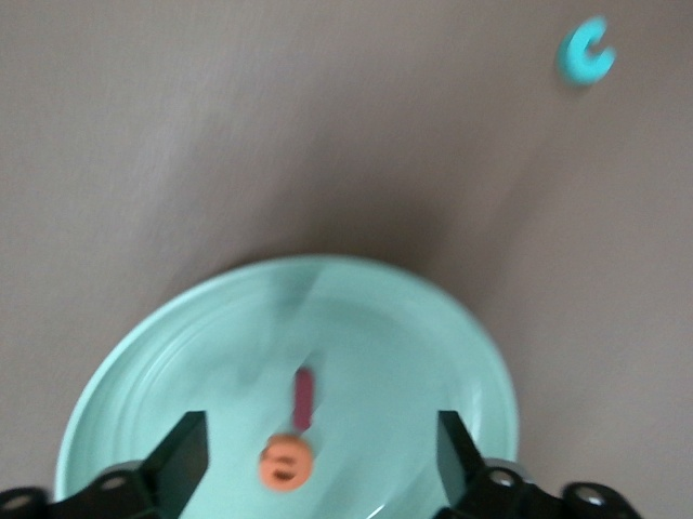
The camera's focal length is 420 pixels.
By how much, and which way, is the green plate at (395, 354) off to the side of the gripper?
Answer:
right by 3.2 cm
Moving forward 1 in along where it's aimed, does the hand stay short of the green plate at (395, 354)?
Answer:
yes
